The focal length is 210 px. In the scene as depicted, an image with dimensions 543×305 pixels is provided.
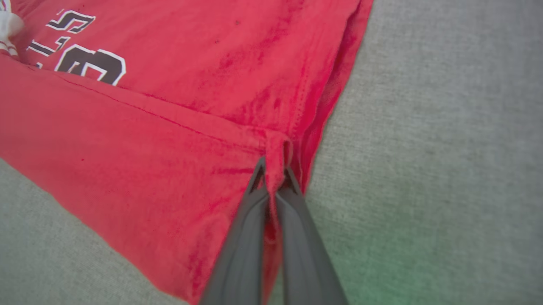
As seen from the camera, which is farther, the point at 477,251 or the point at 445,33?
the point at 445,33

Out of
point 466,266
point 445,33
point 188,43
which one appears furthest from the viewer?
point 188,43

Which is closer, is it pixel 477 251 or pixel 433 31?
pixel 477 251

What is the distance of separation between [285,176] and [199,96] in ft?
0.237

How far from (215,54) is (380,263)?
14.0cm

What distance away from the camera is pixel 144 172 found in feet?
0.381

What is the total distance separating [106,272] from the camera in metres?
0.110

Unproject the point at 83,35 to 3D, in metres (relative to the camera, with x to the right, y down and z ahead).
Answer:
(-0.162, -0.100, 0.171)

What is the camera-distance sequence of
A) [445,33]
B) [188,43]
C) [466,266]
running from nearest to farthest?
[466,266], [445,33], [188,43]

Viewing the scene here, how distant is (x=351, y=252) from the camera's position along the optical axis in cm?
8.7

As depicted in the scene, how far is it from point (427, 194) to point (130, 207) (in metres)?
0.147

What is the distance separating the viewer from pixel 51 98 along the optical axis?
15.2 centimetres

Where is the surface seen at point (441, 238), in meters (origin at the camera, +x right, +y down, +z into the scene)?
(0.070, 0.036, 0.081)

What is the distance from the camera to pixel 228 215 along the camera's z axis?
9.8 centimetres

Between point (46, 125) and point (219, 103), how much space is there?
137mm

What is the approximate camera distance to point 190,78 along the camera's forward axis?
0.418 ft

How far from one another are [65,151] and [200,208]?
0.109 meters

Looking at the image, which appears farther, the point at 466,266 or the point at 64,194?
the point at 64,194

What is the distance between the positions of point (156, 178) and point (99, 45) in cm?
13.3

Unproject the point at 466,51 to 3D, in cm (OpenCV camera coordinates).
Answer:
(10.1, -5.1, 10.1)

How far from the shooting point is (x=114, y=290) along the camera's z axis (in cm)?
10.7

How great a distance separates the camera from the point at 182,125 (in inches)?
4.69

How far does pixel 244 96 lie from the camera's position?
115mm
